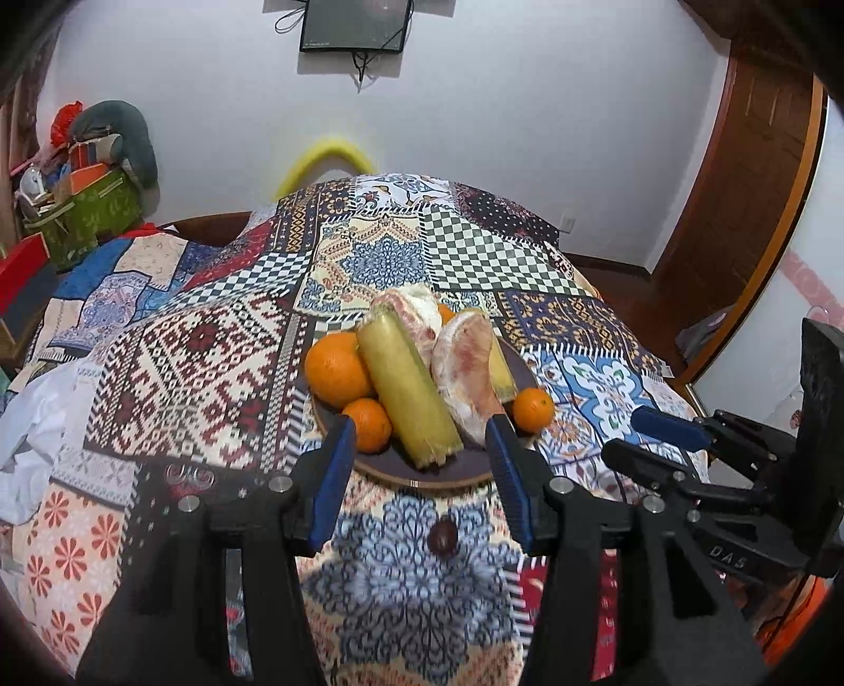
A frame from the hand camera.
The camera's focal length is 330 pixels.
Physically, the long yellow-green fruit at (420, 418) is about 4.3 inches in length.
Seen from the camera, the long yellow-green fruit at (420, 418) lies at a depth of 7.9 inches.
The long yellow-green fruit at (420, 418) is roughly 1.4 inches across.
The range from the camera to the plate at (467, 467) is 8.4 inches.
